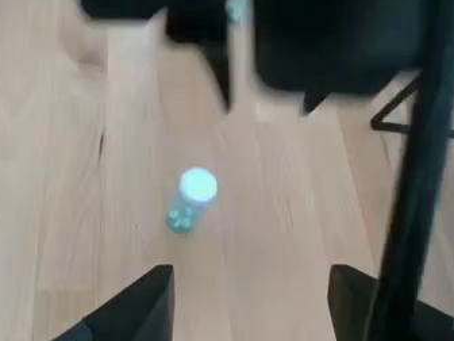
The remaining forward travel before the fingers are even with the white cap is 0.193 metres.
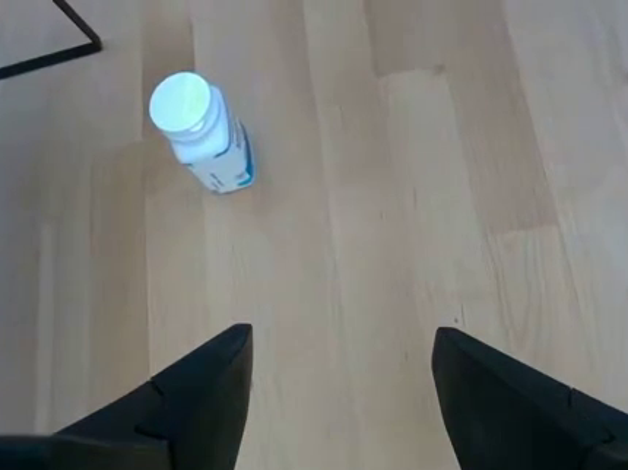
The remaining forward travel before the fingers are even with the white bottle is 0.186 metres.
